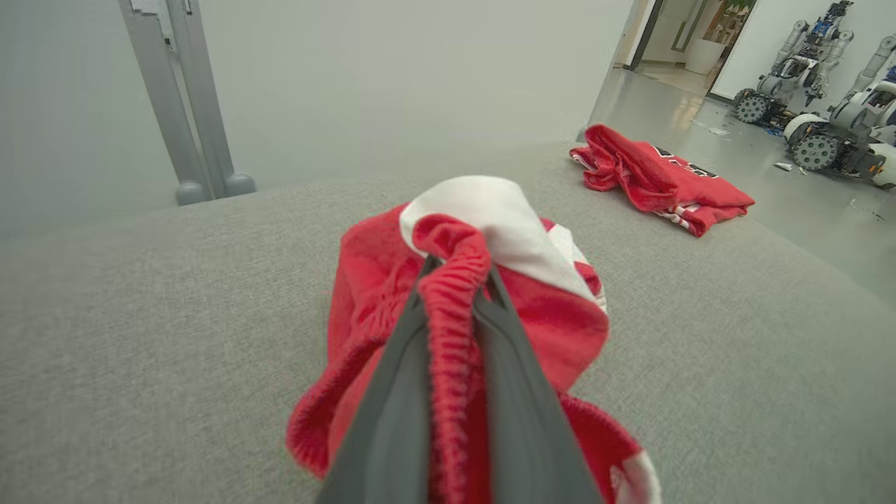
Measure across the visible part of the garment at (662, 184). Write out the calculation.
Physical span ≈ 20.0 cm
Opposite edges: (579, 147), (733, 217)
Span in the image = √((733 - 579)² + (217 - 147)²) = 169 px
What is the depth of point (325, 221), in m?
0.27
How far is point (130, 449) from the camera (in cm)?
13.1
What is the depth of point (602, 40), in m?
0.87
